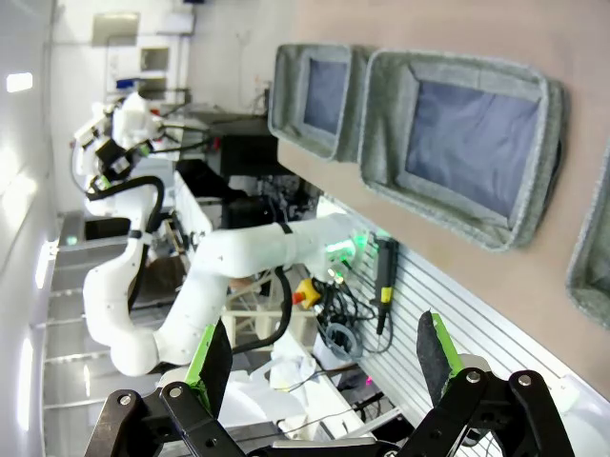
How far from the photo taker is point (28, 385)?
2144 millimetres

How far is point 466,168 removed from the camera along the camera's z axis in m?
0.462

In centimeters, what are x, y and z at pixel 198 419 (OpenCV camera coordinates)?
(-2.9, 5.2, 8.7)

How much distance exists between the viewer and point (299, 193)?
8.854ft

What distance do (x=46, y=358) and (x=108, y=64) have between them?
459.5 centimetres

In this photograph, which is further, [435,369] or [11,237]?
[11,237]

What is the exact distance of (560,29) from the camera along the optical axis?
0.940ft

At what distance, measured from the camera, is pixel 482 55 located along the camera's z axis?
40.1 cm

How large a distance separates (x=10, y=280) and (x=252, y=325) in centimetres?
247.4

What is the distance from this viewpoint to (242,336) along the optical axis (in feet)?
8.503

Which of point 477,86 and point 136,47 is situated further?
point 136,47

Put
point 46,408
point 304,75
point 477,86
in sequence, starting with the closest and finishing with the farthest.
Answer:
point 477,86, point 304,75, point 46,408

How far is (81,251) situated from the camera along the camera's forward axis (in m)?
4.215

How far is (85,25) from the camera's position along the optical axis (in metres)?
4.219

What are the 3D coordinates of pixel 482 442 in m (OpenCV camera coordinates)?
(0.403, 0.460, 0.613)

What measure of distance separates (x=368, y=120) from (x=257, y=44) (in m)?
3.026

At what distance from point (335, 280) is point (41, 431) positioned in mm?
2839

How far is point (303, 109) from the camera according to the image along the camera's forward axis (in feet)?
2.687

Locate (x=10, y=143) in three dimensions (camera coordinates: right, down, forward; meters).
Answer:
(-3.208, -1.027, 2.783)

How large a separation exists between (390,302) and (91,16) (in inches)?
248.66

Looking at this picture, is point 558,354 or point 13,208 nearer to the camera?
point 558,354

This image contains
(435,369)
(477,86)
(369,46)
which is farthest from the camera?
(369,46)

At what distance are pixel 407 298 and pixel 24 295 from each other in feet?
12.612
